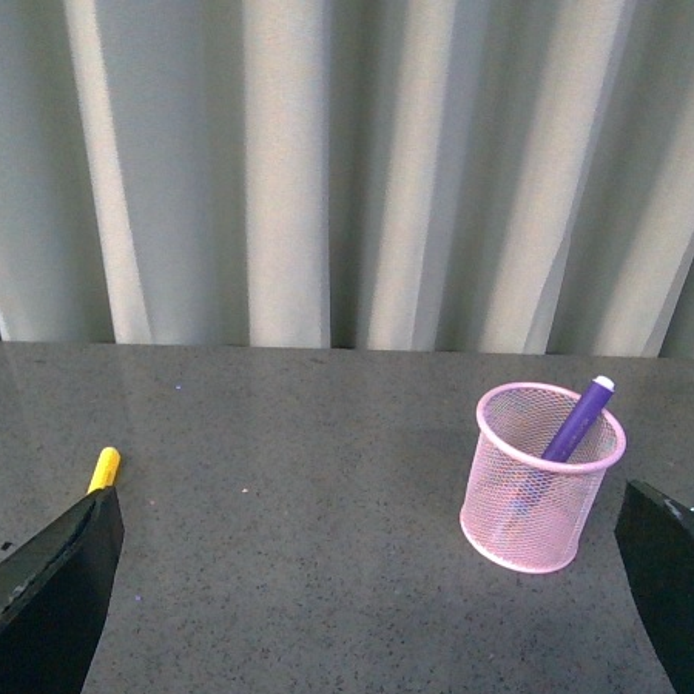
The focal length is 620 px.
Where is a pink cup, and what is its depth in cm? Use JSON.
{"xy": [526, 508], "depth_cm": 37.9}
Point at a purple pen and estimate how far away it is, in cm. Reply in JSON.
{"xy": [599, 392], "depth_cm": 38.4}
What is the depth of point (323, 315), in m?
0.657
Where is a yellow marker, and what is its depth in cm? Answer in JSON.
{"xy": [108, 463], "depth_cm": 47.2}
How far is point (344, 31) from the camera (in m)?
0.527
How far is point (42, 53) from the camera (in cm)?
53.8
